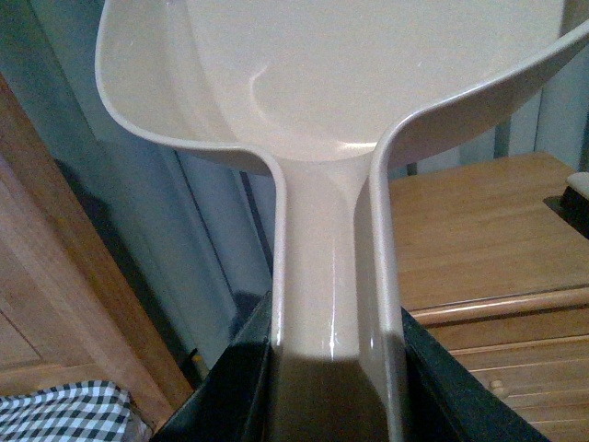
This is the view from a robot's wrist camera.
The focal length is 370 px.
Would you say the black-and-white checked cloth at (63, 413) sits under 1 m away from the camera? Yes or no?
yes
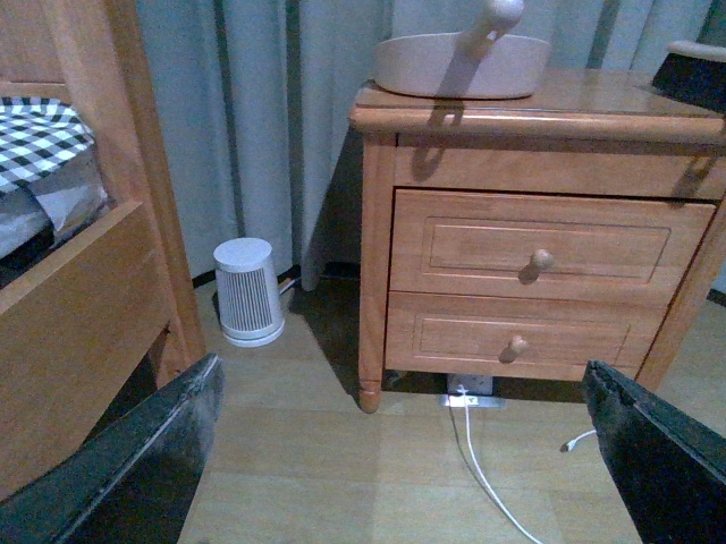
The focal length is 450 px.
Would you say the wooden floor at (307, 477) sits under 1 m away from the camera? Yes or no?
yes
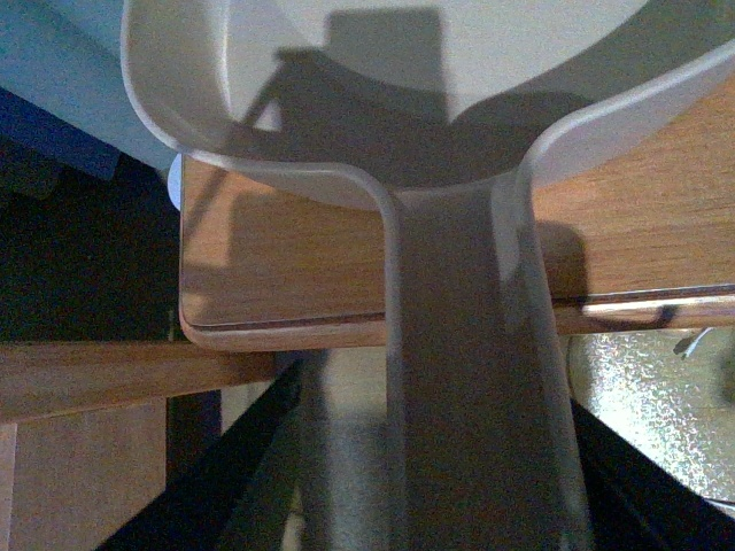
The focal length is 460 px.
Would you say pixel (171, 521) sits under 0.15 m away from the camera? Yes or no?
yes
